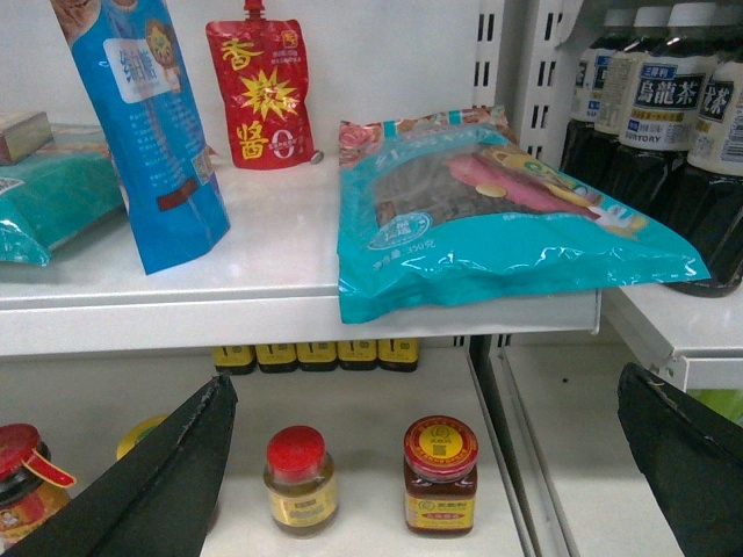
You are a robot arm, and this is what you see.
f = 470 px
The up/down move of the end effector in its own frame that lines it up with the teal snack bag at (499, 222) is 1.4 in down.
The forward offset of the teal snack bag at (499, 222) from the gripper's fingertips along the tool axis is 7.3 in.
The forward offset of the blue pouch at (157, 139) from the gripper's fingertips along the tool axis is 8.7 in.
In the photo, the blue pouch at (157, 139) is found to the left of the gripper.
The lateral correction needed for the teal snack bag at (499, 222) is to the right.
